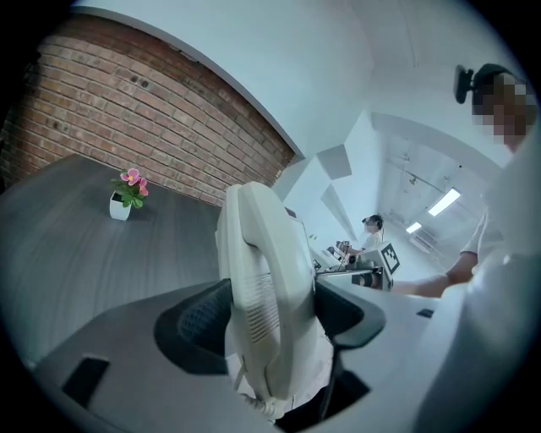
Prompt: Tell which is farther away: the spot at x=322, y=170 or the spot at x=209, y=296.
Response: the spot at x=322, y=170

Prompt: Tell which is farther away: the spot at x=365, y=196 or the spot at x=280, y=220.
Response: the spot at x=365, y=196

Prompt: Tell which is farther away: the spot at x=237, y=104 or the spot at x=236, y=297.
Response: the spot at x=237, y=104

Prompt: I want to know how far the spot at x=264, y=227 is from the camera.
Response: 8.5 cm

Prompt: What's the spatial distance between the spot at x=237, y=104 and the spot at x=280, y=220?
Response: 84.7 cm

